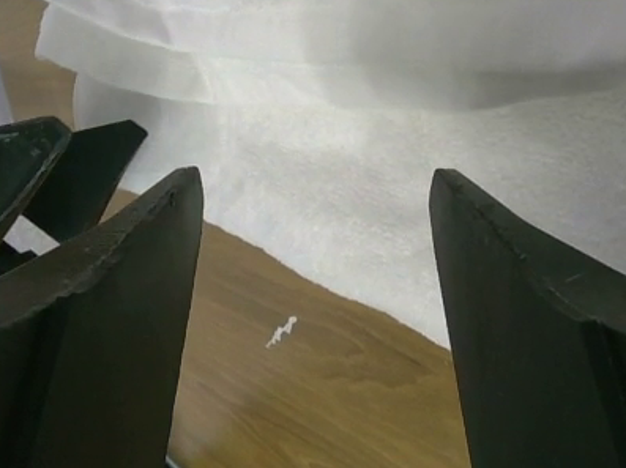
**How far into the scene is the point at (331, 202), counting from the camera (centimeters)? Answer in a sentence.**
From the viewpoint of this photo, the point at (331, 202) is 24.0 cm away.

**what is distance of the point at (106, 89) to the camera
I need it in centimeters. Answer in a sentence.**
Looking through the camera, the point at (106, 89) is about 35.1 cm away.

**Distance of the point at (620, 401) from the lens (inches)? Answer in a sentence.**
In this image, the depth of the point at (620, 401) is roughly 2.7 in.

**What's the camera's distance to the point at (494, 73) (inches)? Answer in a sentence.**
In camera coordinates, the point at (494, 73) has a depth of 7.2 in.

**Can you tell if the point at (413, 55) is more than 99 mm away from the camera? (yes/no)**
yes

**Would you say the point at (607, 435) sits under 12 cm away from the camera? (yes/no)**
yes

